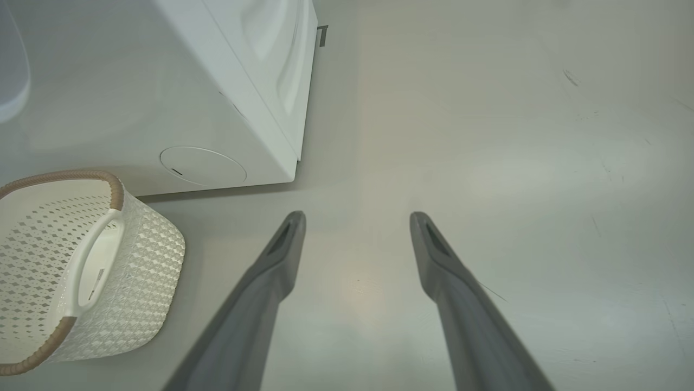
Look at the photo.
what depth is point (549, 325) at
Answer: 29.8 cm
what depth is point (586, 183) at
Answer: 35.7 cm
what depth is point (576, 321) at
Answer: 29.3 cm
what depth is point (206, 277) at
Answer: 41.9 cm
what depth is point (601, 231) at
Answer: 32.7 cm
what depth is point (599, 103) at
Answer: 40.9 cm
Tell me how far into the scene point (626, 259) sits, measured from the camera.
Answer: 30.7 cm
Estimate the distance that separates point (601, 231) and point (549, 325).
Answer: 14.5 cm
